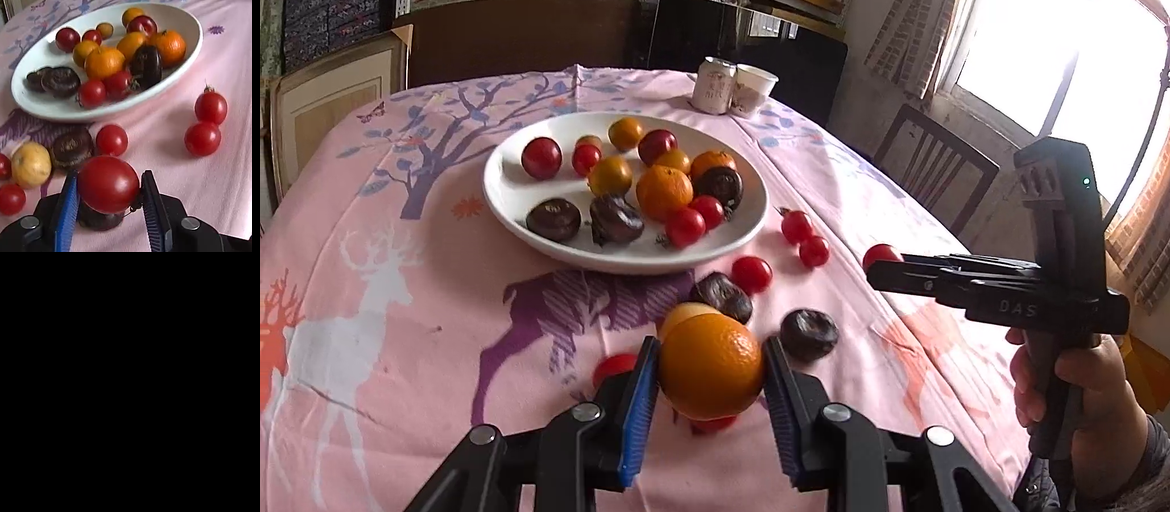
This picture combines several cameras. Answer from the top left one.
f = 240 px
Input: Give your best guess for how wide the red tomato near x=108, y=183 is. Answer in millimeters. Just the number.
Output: 30
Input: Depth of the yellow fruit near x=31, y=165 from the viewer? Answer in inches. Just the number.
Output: 8.1
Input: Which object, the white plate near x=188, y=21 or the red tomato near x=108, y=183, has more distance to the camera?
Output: white plate
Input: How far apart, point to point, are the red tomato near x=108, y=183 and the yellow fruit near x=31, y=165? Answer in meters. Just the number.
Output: 0.120
